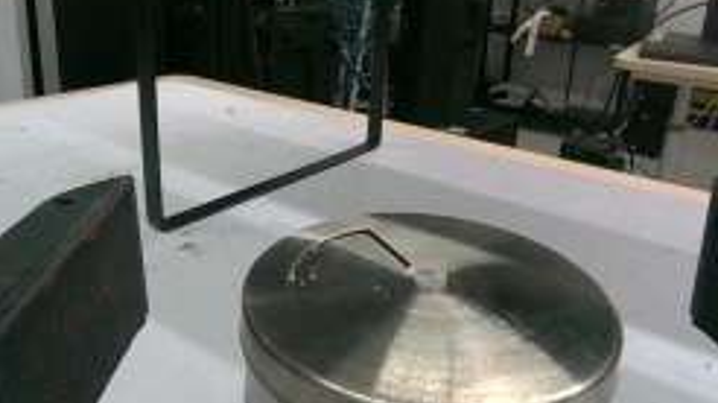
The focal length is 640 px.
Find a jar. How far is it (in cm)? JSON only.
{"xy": [430, 337], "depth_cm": 7.4}
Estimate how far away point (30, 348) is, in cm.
6.4
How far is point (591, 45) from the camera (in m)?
2.838
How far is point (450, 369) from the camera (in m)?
0.069
